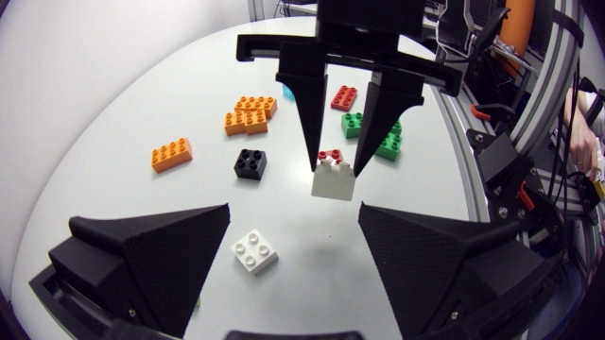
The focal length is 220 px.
Operator: Report the depth value at the point at (x=250, y=233). I need it in m.
Robot: 0.188m
Operator: Report the depth value at the point at (x=312, y=266). I need it in m.
Robot: 0.183m
Operator: Report the depth value at the point at (x=411, y=33). I need it in m.
Robot: 0.064m
